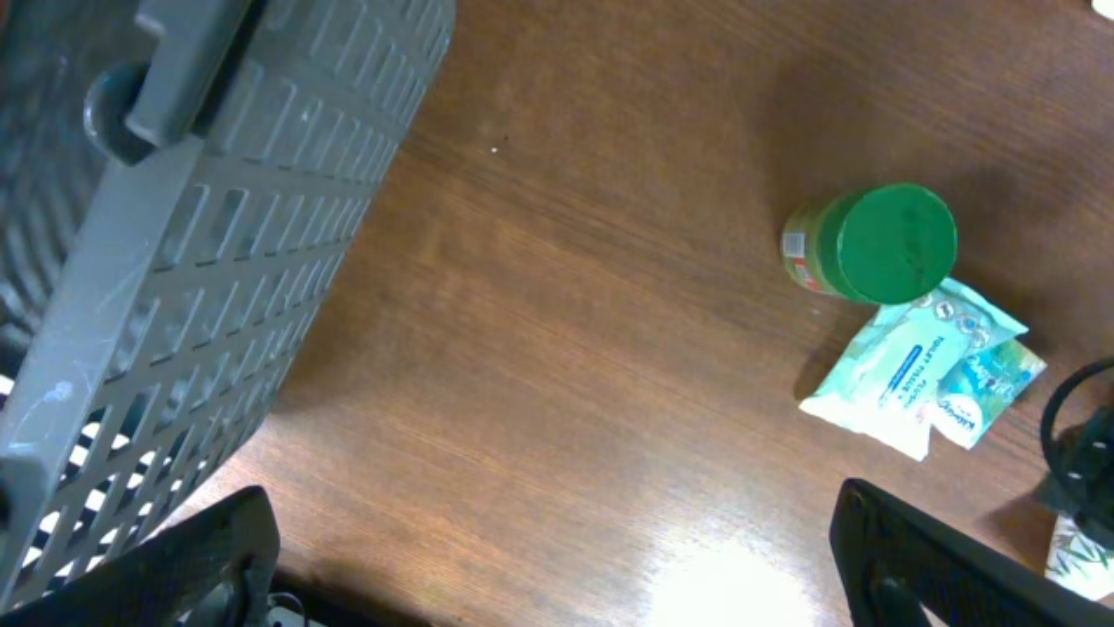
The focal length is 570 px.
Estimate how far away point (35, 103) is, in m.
0.364
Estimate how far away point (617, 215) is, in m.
0.386
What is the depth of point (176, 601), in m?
0.071
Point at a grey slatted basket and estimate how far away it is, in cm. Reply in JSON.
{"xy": [192, 227], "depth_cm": 16.5}
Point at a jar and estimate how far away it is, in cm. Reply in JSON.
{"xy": [879, 244], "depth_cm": 30.5}
